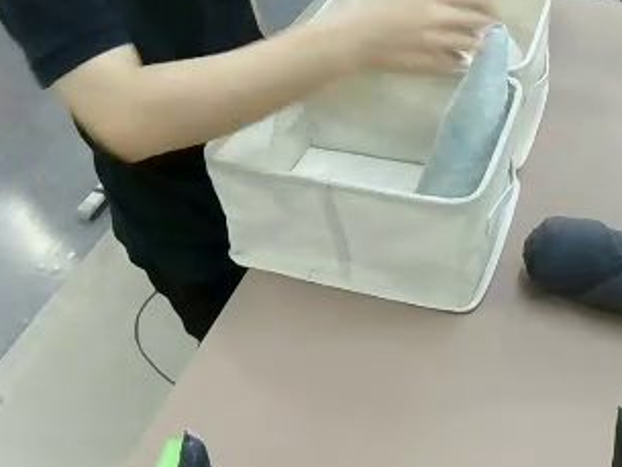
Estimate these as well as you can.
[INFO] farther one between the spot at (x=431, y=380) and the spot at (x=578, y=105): The spot at (x=578, y=105)
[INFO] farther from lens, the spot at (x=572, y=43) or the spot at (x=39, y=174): The spot at (x=39, y=174)
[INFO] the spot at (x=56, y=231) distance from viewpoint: 228 cm
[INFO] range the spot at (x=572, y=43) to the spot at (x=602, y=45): 5 cm
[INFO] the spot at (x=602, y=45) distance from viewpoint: 104 cm
